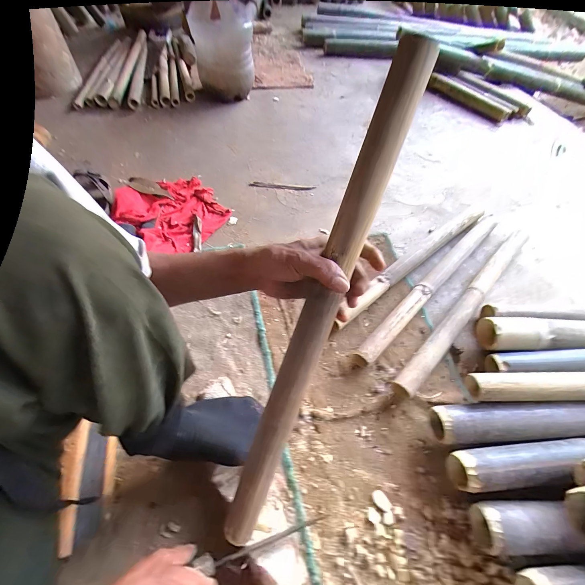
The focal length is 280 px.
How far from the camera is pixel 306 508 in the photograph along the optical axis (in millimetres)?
485

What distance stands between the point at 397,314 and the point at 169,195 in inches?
29.50

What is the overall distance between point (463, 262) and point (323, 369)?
506 millimetres

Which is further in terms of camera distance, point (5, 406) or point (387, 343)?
point (387, 343)

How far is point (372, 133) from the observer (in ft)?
1.077

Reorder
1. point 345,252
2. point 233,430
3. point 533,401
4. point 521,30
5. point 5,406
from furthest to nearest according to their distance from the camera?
point 521,30 > point 533,401 > point 233,430 > point 345,252 > point 5,406

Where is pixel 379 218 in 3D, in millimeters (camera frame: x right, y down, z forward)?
(275, -236, 886)

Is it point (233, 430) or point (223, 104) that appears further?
point (223, 104)

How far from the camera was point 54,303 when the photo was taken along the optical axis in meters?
0.150

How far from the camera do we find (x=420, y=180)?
1001mm

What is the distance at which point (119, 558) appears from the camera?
1.411 ft

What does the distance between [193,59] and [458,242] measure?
1.352 meters

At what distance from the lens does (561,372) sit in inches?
21.06

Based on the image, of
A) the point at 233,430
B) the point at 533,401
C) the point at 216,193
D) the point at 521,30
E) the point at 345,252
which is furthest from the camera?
the point at 521,30

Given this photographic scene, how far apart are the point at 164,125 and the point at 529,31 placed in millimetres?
1411

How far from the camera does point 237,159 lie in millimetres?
1033

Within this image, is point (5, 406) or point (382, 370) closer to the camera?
point (5, 406)

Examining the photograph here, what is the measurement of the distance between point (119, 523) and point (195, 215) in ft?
2.336

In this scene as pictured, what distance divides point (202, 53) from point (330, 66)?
22.51 inches

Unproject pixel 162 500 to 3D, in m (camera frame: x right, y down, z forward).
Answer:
(-0.224, 0.358, 0.482)

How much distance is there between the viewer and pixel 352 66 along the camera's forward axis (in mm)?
1330

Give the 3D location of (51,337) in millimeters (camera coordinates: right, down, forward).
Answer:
(-134, 25, 156)

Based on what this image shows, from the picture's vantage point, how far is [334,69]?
1300 mm
